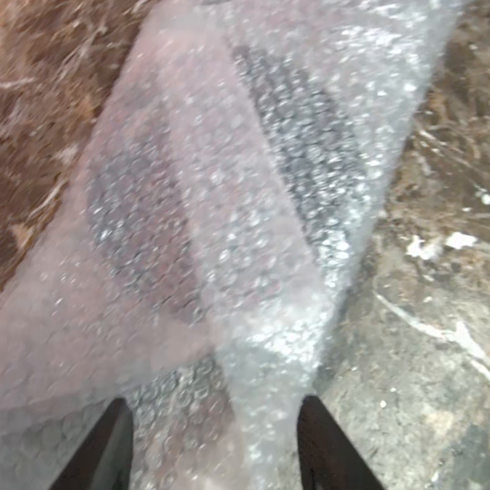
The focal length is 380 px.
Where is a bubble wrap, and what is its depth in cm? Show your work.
Pixel: (171, 300)
Edges: (77, 171), (351, 280)
Size in the image = √((351 - 77)² + (280 - 171)²) = 295 px
Physical size ≈ 17.3 cm
Depth = focal length × physical size / size in the image = 380 × 17.3 / 295 = 22.3 cm
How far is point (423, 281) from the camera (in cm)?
20.5
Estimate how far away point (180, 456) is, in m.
0.192
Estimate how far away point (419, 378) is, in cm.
19.4
